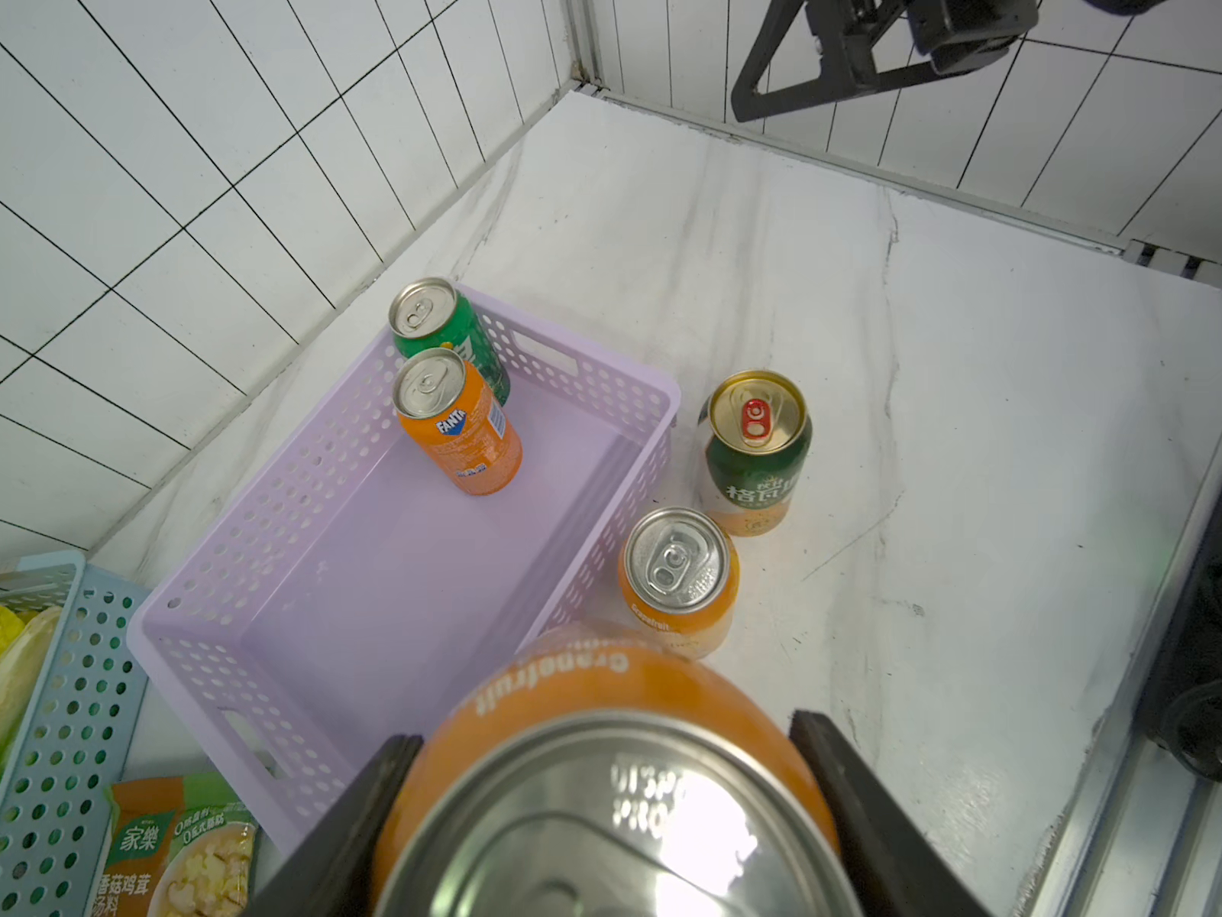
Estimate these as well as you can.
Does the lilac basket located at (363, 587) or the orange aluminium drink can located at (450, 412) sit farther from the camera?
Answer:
The lilac basket
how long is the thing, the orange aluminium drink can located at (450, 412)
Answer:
About 0.117 m
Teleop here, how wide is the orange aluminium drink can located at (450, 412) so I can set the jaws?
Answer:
About 0.059 m
